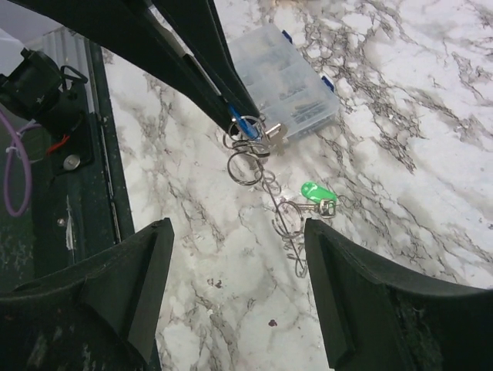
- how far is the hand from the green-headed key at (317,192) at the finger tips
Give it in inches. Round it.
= 11
